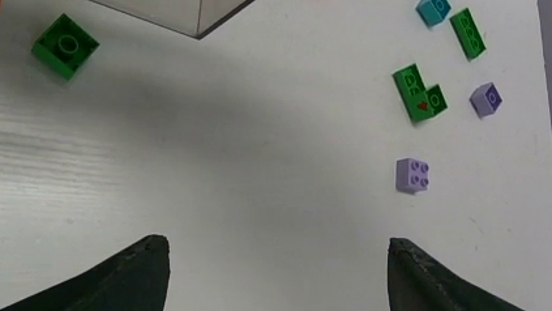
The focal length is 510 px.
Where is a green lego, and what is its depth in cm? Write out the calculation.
Position in the image: (64, 45)
Edges: (48, 65), (80, 28)
Size in pixels = sqrt((80 - 48)^2 + (65 - 28)^2) = 49 px
True size ≈ 3.6 cm
Distance = focal length * true size / size in pixels = 510 * 3.6 / 49 = 37.5 cm
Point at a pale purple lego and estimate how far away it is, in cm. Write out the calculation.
Position in the image: (413, 171)
Edges: (412, 158), (412, 192)
Size in pixels = 192 - 158 = 34 px
True size ≈ 3.8 cm
Distance = focal length * true size / size in pixels = 510 * 3.8 / 34 = 57.0 cm
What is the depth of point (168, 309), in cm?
40.4
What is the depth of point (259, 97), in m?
0.481
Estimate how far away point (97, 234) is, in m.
0.378
